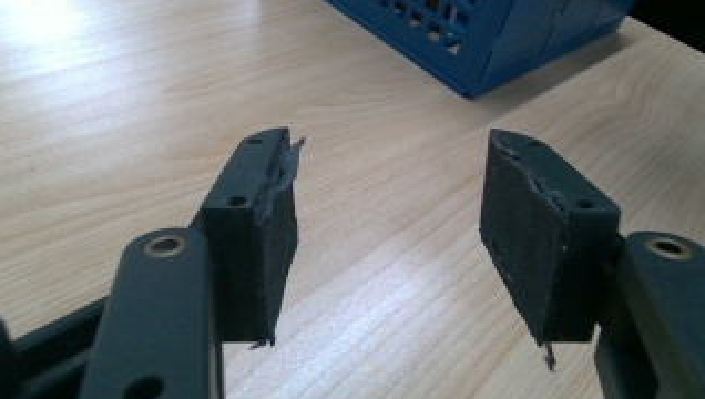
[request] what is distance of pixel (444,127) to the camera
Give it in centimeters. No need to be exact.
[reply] 31
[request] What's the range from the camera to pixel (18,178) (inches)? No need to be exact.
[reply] 9
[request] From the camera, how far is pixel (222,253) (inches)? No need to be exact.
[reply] 3
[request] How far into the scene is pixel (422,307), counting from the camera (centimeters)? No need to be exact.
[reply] 22
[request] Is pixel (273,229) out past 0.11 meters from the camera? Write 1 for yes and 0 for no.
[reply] 0
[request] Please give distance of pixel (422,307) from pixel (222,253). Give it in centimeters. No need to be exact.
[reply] 15
